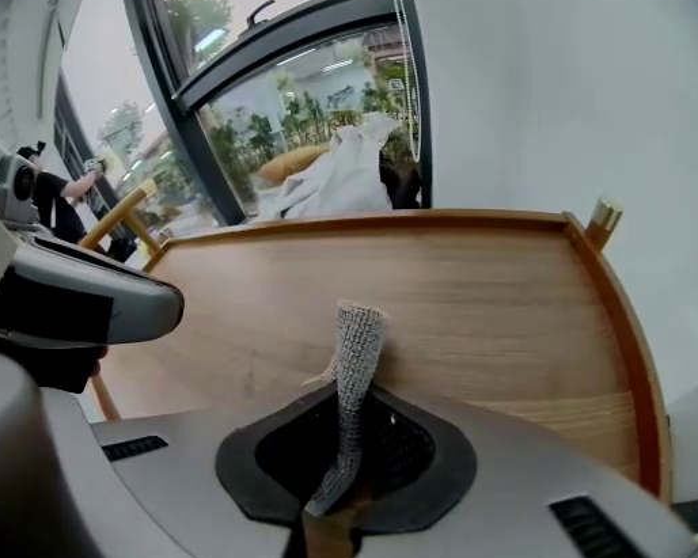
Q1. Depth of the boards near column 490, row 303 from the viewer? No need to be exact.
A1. 12 cm

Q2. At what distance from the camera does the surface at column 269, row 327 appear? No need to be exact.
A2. 15 cm

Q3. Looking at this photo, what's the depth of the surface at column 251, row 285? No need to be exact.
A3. 19 cm

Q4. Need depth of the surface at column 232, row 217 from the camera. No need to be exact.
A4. 91 cm

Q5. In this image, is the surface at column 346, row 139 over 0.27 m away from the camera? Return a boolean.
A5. True

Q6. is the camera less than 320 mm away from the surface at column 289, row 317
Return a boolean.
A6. True

